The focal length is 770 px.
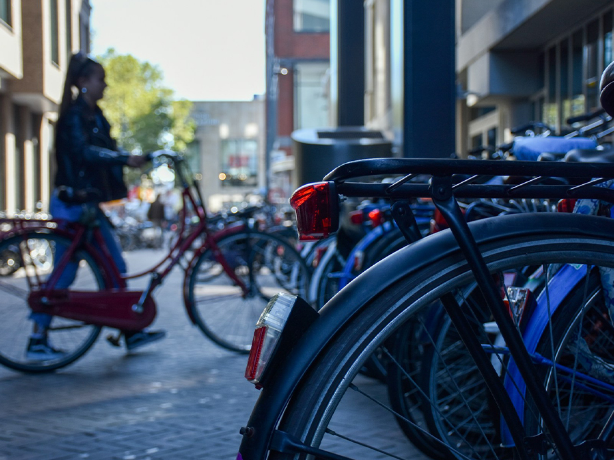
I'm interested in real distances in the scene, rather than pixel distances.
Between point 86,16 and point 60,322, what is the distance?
30035 millimetres

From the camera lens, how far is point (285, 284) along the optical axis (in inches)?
242

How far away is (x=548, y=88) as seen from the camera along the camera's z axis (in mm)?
12342

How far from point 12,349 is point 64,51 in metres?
23.6

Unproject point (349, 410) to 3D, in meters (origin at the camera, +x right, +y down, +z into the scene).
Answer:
(0.21, 0.91, 3.87)

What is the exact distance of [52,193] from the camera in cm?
533

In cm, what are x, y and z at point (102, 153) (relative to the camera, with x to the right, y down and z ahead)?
(-140, -53, 524)

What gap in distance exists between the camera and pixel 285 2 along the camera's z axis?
41.2 m

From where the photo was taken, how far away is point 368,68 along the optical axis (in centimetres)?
2524

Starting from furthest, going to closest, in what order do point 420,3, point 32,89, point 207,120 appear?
point 207,120
point 32,89
point 420,3

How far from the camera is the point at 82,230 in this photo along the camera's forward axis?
5.01 meters

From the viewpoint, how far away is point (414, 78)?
6.80 metres

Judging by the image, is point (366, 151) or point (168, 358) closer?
point (168, 358)

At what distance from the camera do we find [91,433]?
351cm

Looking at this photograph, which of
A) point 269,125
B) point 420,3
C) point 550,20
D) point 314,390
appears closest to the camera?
point 314,390

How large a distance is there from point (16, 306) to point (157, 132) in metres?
39.9

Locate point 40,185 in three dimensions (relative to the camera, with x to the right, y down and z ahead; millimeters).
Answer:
(-8808, -1483, 25181)

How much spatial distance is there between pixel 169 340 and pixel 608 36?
6.89 meters

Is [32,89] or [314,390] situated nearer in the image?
[314,390]

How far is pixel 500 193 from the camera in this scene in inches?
65.2

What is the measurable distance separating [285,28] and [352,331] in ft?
133

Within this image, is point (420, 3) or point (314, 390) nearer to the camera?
point (314, 390)

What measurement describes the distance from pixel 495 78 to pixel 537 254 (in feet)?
37.8
